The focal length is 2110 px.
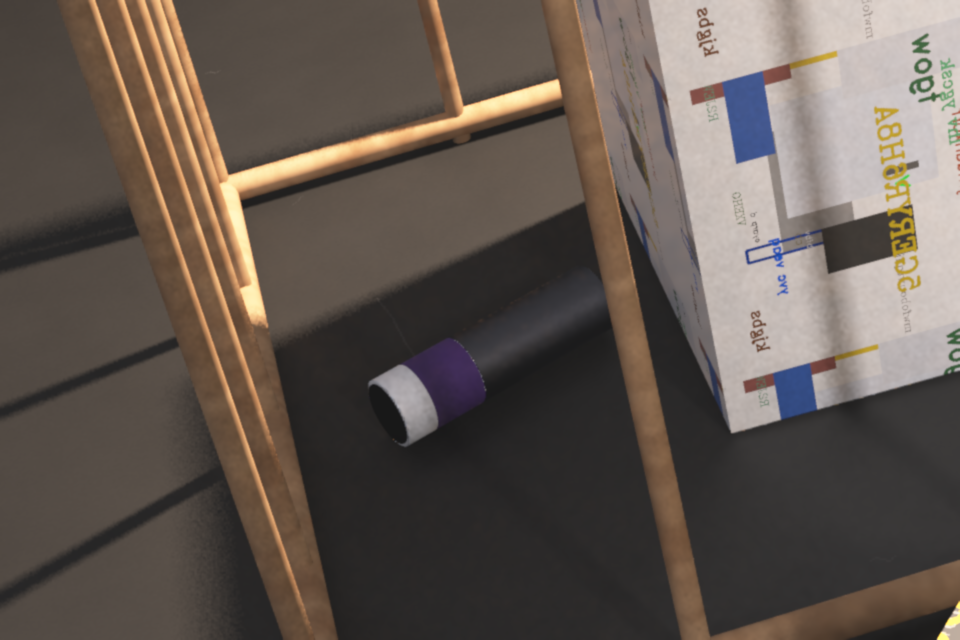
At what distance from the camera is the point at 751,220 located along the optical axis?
0.362m

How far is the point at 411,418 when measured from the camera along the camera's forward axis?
397mm

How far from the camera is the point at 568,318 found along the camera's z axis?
1.346 feet

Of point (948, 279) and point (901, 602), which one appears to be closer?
point (901, 602)

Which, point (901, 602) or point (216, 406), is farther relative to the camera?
point (901, 602)

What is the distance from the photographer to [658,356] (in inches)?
16.19

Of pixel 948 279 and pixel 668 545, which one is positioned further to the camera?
pixel 948 279

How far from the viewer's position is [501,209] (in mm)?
473

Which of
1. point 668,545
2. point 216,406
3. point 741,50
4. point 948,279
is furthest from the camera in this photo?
point 948,279

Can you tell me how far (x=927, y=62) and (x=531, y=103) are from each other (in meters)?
0.162

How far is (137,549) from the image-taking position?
0.396 metres

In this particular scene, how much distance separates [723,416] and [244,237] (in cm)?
13.4

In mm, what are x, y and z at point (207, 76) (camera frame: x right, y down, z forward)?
(-73, -65, 568)

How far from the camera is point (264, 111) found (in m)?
0.542

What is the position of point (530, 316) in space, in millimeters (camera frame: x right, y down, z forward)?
(10, -1, 408)

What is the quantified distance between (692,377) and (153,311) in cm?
13.1

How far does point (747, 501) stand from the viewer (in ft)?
1.208

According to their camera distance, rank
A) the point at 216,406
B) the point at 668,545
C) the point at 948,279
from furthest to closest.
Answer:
1. the point at 948,279
2. the point at 668,545
3. the point at 216,406

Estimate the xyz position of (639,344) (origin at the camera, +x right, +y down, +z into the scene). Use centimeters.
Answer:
(2.2, 0.3, 29.6)

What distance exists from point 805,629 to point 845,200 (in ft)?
0.255

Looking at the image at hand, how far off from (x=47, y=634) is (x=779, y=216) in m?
0.150

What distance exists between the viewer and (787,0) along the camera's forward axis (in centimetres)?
34.2
